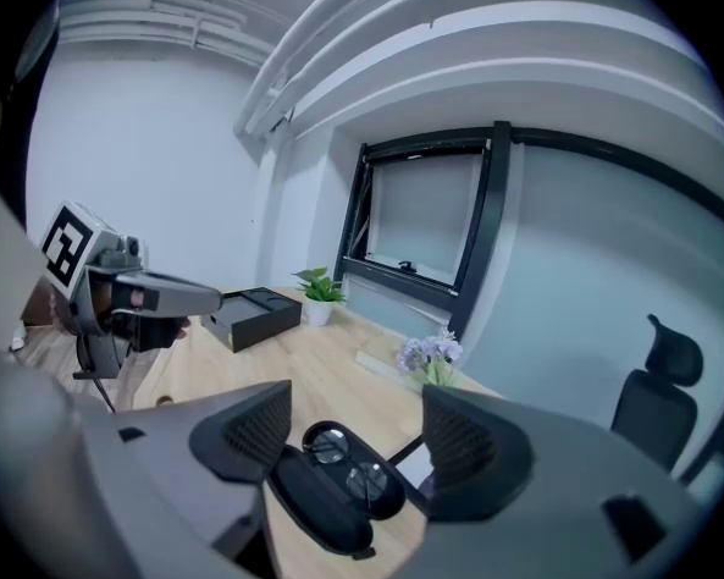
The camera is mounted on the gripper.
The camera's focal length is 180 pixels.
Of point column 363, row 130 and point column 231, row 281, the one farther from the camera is point column 231, row 281.
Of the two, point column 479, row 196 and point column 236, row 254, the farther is point column 236, row 254.
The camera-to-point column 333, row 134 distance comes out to 99 cm.
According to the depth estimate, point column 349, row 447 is 22 cm from the camera.
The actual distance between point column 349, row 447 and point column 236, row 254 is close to 203 cm.
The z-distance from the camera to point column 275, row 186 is 143 cm.
